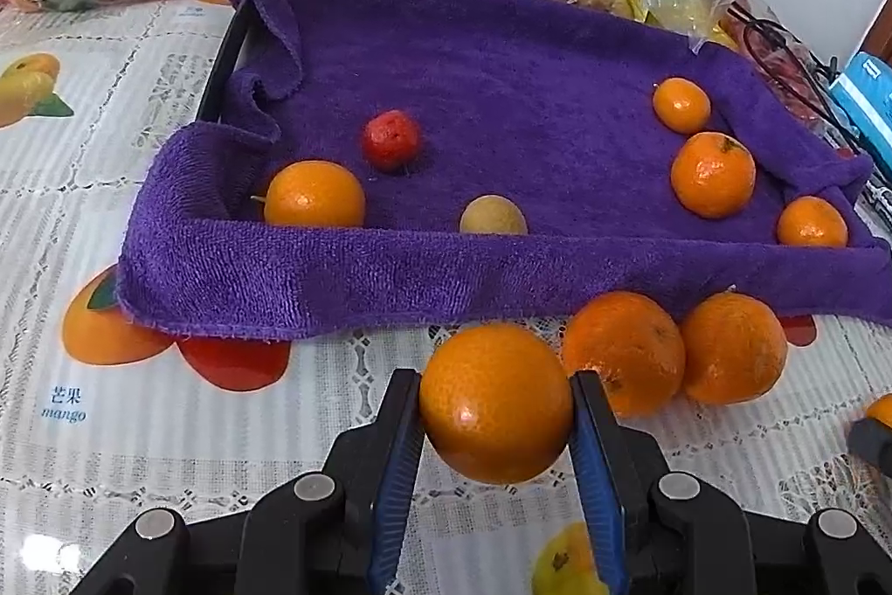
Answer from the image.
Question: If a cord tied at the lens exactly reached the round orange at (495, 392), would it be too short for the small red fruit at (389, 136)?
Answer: Yes

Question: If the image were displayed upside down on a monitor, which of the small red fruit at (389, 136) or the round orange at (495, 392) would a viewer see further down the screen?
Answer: The small red fruit

